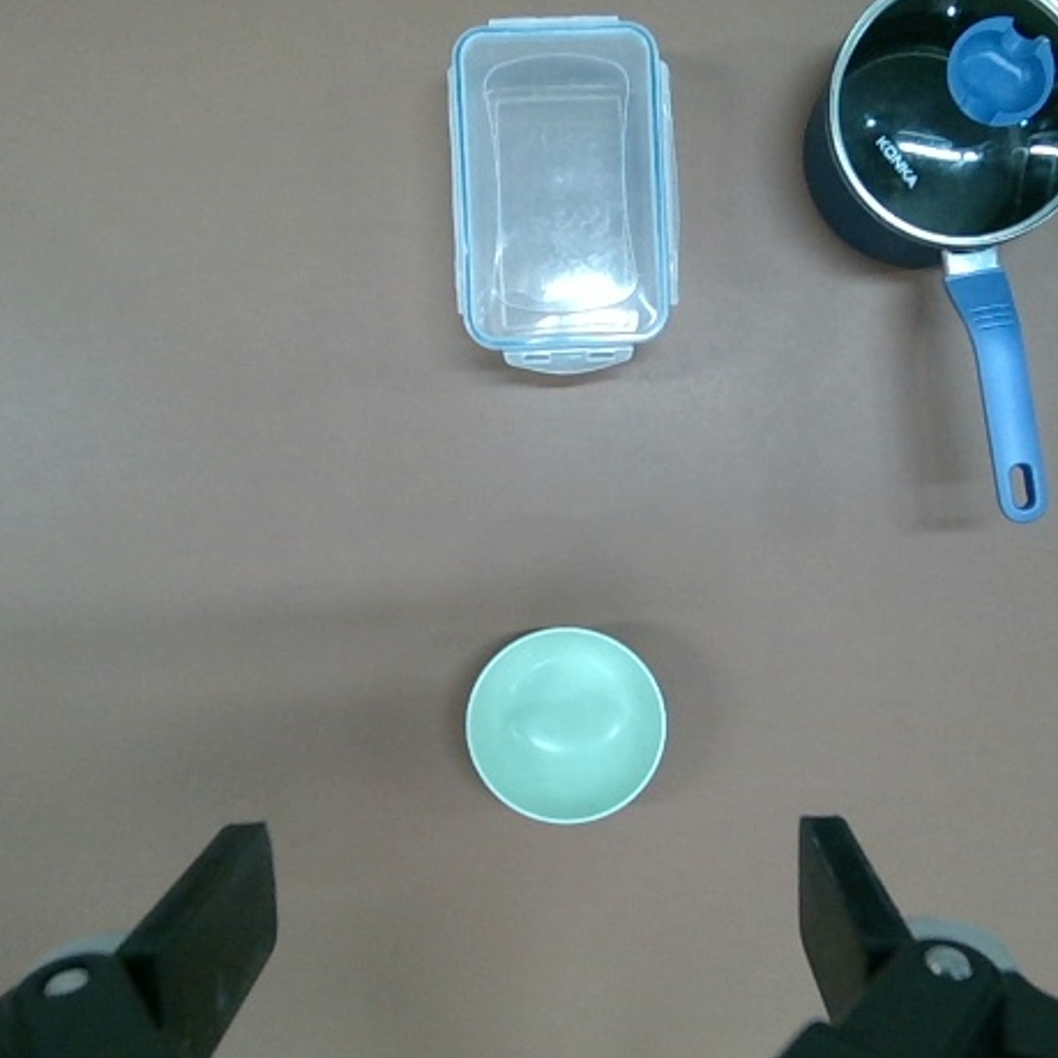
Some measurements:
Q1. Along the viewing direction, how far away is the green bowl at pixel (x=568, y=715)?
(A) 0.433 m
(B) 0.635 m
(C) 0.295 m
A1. (B)

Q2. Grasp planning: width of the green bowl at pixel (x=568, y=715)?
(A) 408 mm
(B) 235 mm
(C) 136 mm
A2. (C)

